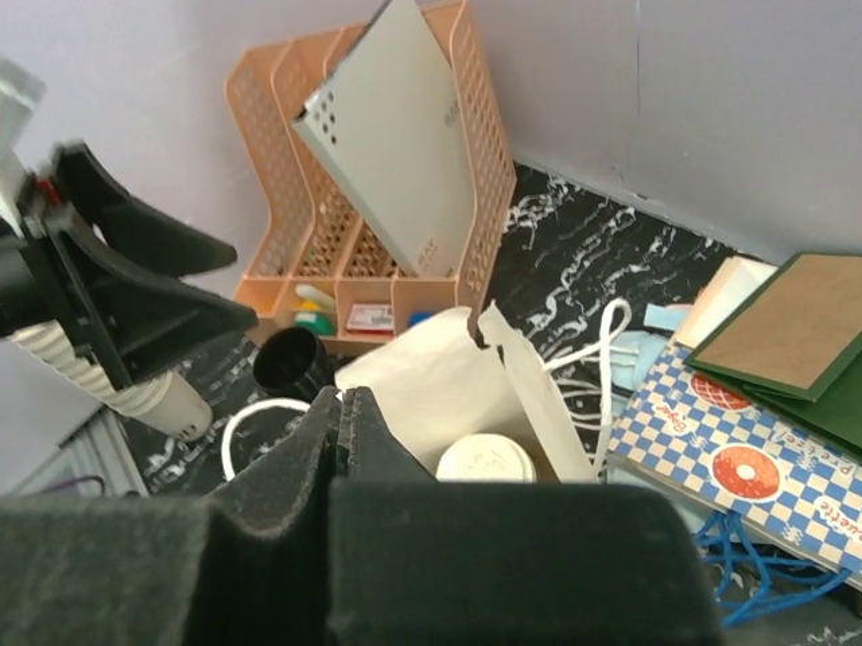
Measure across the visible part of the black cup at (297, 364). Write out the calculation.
Real span ≈ 9.1 cm
Edges: (262, 390), (322, 346)
Apparent span = √((322 - 262)² + (390 - 346)²) = 74 px
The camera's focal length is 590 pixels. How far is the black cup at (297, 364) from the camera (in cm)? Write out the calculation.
Distance = focal length · real span / apparent span = 590 · 9.1 / 74 = 72.6 cm
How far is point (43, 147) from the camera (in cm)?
70.7
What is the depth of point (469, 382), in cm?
46.7
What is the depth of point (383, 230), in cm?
66.4
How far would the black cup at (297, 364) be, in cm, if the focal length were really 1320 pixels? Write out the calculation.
Distance = focal length · real span / apparent span = 1320 · 9.1 / 74 = 162.3 cm
